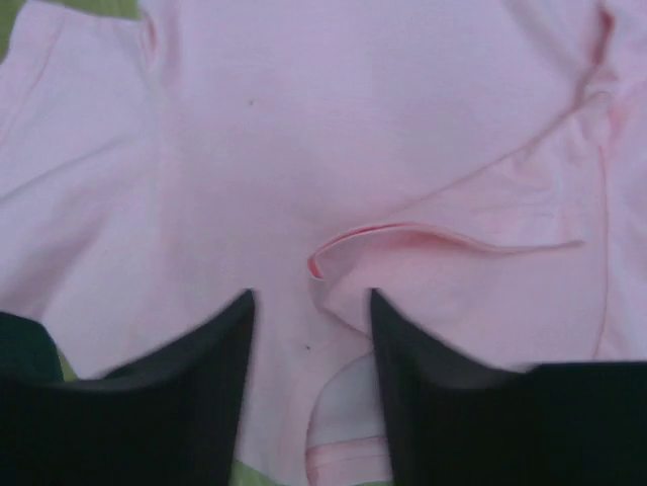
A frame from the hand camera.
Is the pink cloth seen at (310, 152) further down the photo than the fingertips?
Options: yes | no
no
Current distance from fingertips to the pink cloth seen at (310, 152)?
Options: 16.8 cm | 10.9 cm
10.9 cm
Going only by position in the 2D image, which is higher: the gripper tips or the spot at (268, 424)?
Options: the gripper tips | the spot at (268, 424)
the gripper tips
